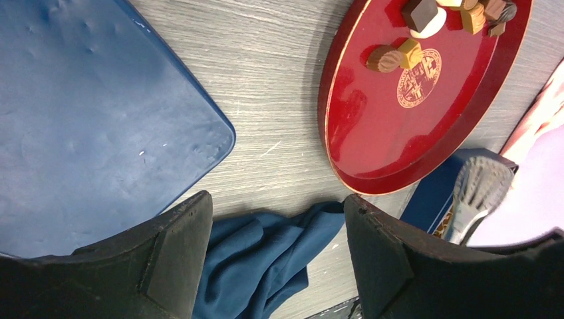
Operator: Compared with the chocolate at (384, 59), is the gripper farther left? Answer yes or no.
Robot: Yes.
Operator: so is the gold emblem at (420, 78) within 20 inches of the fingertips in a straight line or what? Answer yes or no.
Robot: Yes.
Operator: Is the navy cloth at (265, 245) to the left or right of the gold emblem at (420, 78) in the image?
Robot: Left.
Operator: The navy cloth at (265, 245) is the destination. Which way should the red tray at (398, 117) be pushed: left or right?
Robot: Left.
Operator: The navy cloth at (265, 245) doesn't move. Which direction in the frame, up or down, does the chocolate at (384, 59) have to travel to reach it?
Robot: Down.
